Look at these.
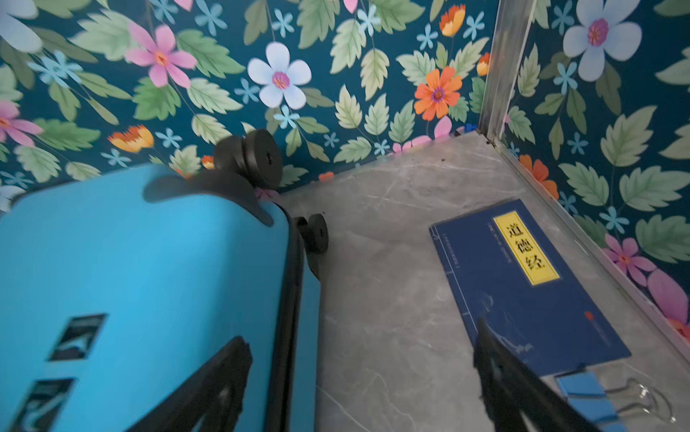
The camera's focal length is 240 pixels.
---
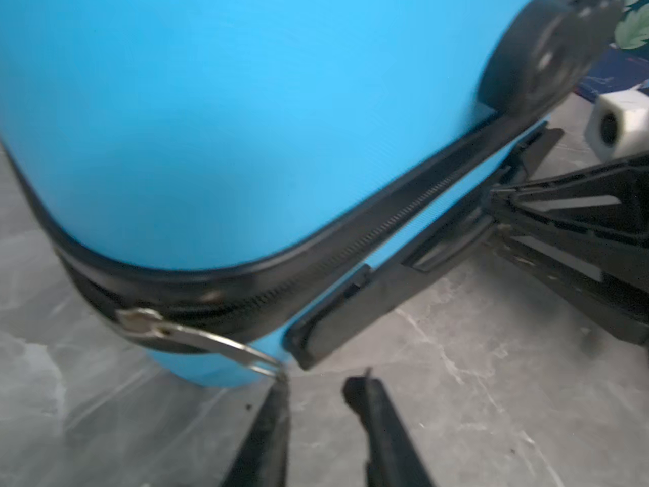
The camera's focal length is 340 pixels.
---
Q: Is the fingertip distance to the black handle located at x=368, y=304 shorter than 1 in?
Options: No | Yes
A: No
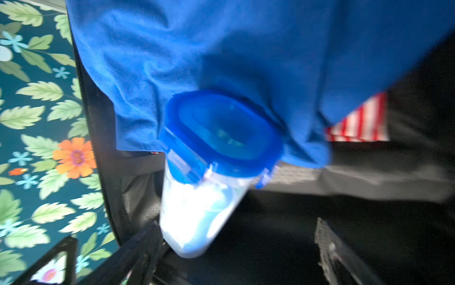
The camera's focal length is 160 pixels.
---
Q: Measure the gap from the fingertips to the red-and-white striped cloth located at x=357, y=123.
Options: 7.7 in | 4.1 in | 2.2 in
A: 4.1 in
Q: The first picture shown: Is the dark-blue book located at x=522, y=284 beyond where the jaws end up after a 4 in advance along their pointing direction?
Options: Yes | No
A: Yes
